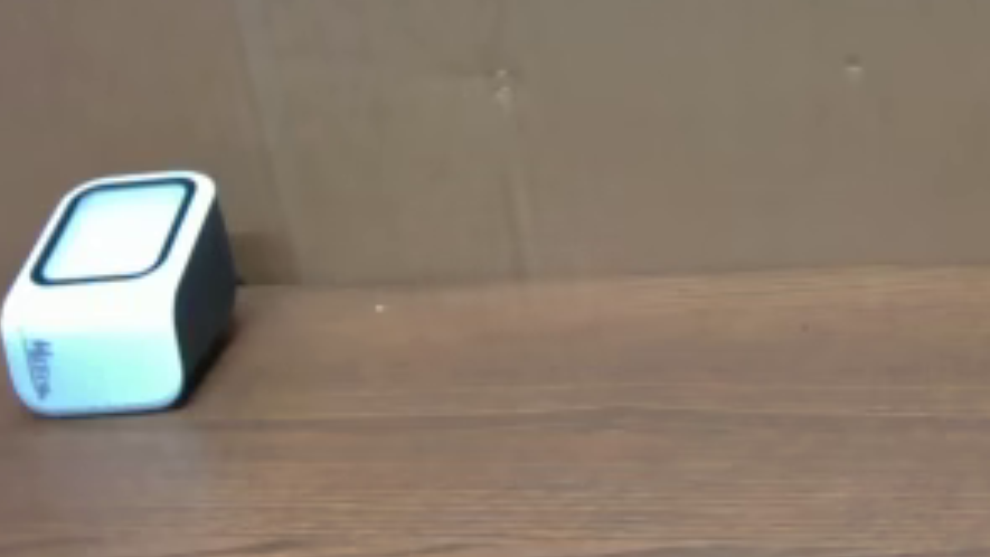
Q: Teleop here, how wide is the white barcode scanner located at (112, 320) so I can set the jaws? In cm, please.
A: 11.2
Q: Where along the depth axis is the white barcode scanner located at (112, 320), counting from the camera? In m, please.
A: 0.532
